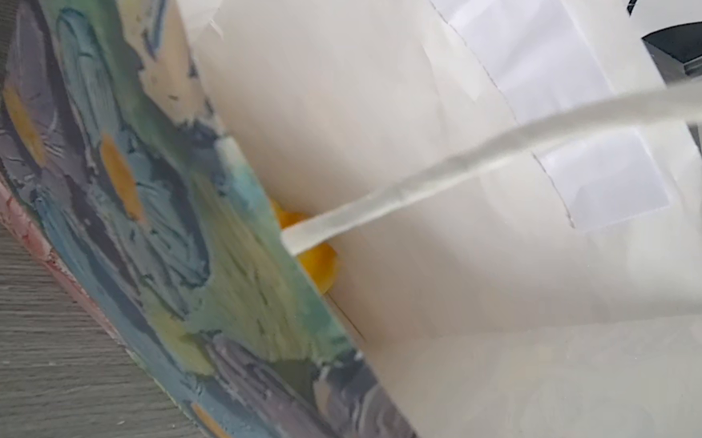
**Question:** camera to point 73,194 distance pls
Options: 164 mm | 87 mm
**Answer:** 164 mm

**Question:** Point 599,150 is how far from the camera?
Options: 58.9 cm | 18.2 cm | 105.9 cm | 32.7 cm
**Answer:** 18.2 cm

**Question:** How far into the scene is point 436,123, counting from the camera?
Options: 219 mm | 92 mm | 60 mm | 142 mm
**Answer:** 219 mm

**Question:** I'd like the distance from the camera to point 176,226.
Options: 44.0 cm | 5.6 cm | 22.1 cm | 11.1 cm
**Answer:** 11.1 cm

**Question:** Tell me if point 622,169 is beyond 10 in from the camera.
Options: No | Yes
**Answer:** No

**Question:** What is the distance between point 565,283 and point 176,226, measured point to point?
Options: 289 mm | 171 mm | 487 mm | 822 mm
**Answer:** 171 mm

